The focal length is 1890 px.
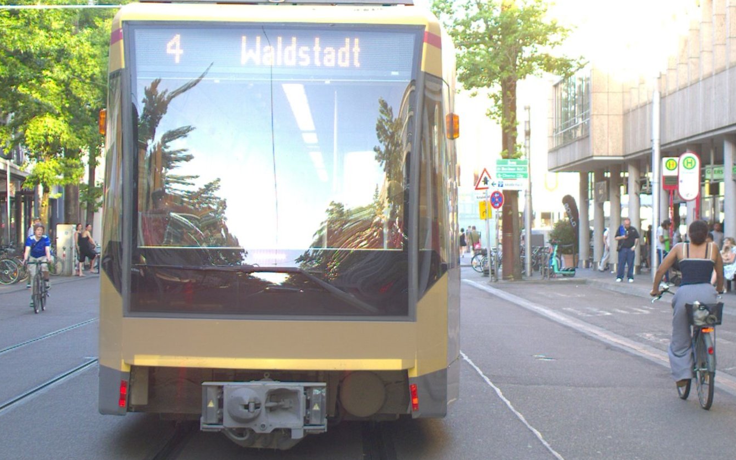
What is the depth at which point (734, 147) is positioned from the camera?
183ft

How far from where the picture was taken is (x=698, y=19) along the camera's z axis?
51761mm

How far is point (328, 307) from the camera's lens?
11436 millimetres

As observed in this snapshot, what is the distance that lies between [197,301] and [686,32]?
143ft

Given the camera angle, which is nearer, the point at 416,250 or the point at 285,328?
the point at 285,328

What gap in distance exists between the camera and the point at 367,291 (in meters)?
11.5

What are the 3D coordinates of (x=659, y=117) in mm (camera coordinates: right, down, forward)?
(8957, -3432, 58343)

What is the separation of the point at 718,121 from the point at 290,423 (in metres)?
38.7

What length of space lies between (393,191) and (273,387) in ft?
19.1

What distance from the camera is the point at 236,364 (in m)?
11.3

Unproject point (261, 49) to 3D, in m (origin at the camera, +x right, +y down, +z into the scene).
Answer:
(-0.67, -1.14, 12.02)

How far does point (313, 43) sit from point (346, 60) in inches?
9.5

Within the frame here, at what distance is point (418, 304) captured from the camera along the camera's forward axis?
1147 cm

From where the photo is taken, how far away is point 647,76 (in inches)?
2441

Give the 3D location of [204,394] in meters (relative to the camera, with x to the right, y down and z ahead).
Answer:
(-1.07, 1.07, 12.34)

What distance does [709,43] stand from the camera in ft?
164

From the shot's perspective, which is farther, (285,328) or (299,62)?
(299,62)

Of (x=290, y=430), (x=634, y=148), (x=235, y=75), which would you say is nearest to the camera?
(x=290, y=430)

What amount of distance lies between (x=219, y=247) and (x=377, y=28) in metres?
2.52

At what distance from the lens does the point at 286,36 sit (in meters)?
12.0

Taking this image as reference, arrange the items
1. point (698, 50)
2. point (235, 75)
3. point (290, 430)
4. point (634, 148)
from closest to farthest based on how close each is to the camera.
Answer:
point (290, 430) → point (235, 75) → point (698, 50) → point (634, 148)

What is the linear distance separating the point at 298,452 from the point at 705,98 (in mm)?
40143

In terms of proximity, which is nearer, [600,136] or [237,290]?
[237,290]
